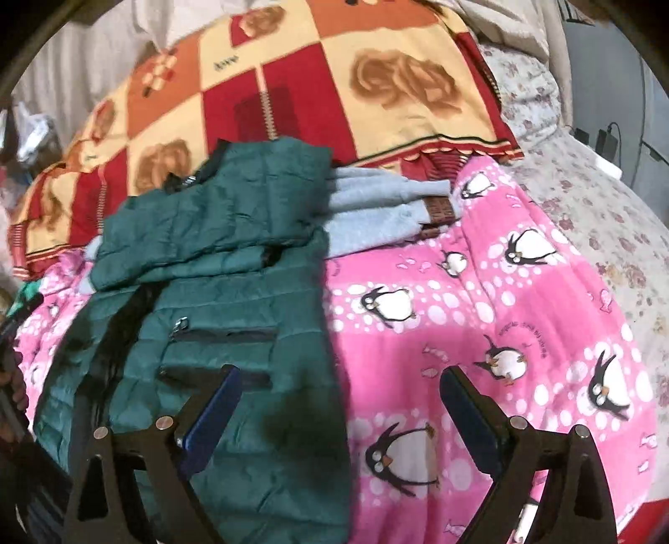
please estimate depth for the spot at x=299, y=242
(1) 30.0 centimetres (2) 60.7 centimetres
(1)
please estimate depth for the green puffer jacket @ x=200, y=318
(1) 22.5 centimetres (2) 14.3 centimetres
(1)
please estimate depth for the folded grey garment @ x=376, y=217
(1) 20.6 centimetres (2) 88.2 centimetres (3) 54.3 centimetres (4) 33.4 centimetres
(4)
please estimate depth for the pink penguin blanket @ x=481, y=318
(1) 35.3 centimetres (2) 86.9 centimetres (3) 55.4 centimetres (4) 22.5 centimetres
(4)
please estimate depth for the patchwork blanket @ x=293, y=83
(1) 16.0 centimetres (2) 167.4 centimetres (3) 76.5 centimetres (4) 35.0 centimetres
(4)
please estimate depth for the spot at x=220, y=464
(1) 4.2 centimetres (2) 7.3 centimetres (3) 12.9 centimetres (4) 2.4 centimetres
(3)
